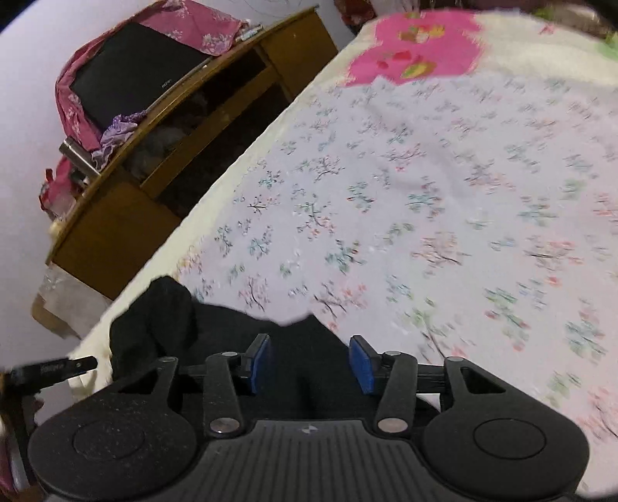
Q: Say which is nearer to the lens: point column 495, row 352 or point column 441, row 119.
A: point column 495, row 352
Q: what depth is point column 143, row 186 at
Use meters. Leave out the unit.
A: 0.734
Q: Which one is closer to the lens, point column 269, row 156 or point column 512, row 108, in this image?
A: point column 512, row 108
